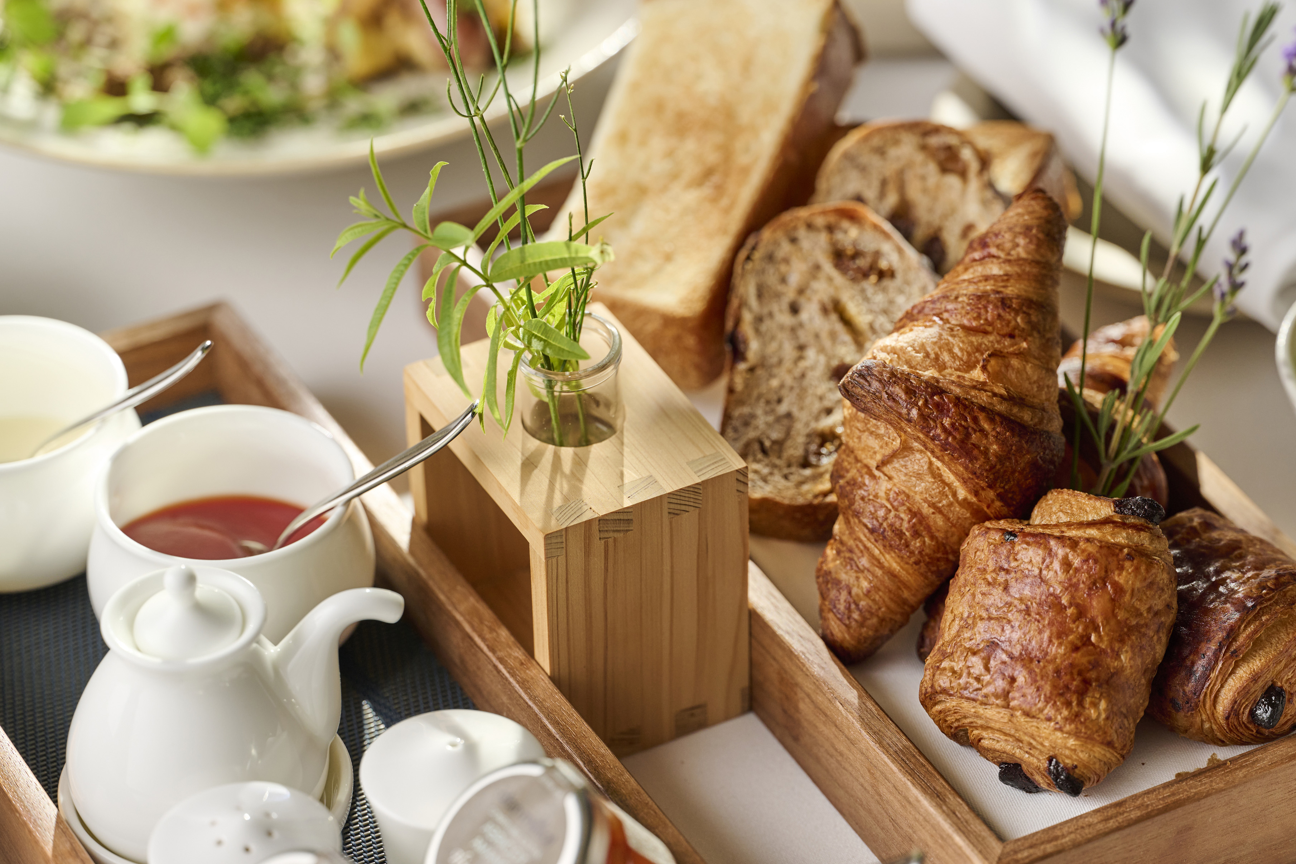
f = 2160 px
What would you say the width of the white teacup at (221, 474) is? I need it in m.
0.073 metres
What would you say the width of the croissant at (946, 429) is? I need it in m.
0.058 metres
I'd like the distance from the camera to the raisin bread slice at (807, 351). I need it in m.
0.656 metres
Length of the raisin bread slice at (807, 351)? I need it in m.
0.103 metres
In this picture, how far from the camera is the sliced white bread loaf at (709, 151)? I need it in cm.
74.1 centimetres
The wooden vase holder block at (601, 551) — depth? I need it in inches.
21.2 inches
